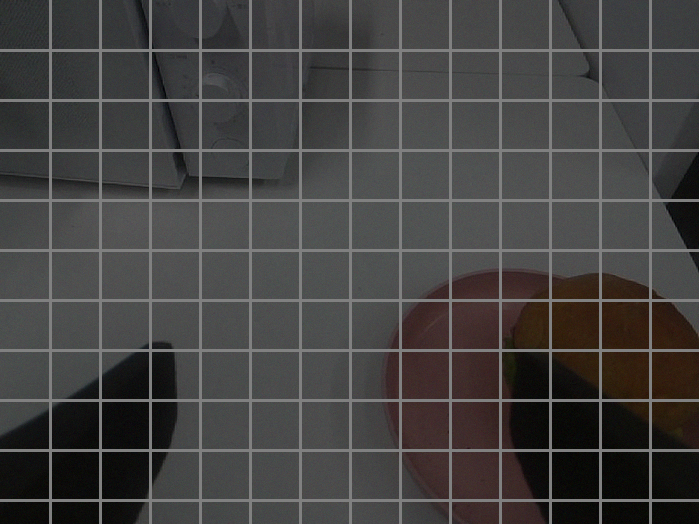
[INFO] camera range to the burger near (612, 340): 29.4 cm
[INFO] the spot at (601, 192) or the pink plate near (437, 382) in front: the pink plate near (437, 382)
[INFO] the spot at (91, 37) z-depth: 43.1 cm
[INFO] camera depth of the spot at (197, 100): 44.9 cm
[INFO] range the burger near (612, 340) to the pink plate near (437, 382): 12.6 cm
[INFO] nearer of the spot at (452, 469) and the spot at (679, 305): the spot at (452, 469)
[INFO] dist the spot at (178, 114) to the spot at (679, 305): 44.5 cm
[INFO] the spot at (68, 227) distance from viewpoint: 49.8 cm
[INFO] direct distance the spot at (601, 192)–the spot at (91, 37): 47.2 cm
